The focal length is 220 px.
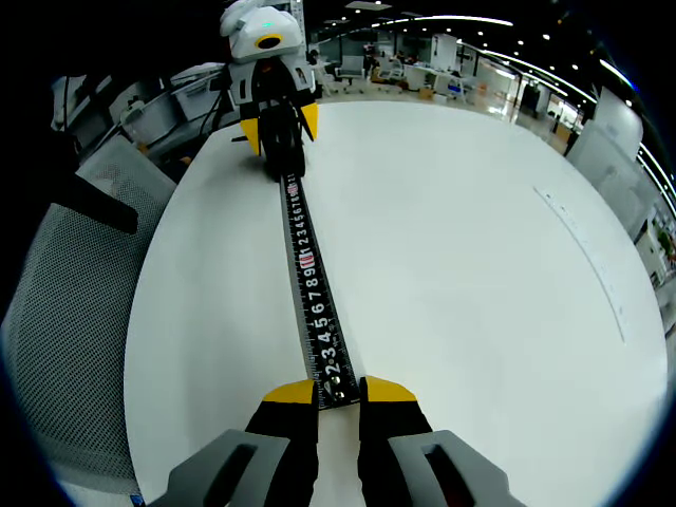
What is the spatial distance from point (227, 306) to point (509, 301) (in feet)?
0.766

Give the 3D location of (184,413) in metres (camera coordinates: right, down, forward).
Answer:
(-0.115, 0.106, 0.109)

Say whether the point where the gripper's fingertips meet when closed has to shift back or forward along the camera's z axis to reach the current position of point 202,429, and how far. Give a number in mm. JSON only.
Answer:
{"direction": "back", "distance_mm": 21}

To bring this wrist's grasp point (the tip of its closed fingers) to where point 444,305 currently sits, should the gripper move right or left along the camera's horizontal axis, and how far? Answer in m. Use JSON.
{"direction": "right", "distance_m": 0.073}

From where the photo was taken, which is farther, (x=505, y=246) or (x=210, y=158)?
(x=210, y=158)

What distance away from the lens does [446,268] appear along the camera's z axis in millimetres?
171

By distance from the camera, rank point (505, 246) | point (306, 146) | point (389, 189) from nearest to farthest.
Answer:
point (505, 246)
point (389, 189)
point (306, 146)

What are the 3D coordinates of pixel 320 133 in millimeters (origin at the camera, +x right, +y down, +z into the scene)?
(-33, -227, 322)

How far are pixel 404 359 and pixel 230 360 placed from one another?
0.119 meters

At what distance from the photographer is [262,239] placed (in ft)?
0.639

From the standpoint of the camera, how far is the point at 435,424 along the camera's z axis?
0.108 meters

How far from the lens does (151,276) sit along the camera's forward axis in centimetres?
17.7

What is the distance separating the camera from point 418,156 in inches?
10.73

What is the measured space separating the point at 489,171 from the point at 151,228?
20.58 inches

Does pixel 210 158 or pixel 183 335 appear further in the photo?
pixel 210 158

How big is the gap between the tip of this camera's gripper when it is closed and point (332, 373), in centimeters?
1.3

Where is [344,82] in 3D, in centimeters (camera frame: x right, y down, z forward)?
(8.5, -367.8, 326.5)

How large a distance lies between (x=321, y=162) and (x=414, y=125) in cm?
23.2

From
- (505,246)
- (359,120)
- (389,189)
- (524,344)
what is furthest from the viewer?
(359,120)

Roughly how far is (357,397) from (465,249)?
155 millimetres

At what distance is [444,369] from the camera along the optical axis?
0.128 meters

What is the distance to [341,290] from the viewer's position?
16.3 centimetres

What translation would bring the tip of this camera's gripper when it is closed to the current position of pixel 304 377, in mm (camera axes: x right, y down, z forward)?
(-27, 7, 4)

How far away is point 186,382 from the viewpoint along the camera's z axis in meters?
0.123

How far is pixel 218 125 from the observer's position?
2.557ft

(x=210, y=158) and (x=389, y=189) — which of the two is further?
(x=210, y=158)

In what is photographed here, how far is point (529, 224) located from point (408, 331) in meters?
0.222
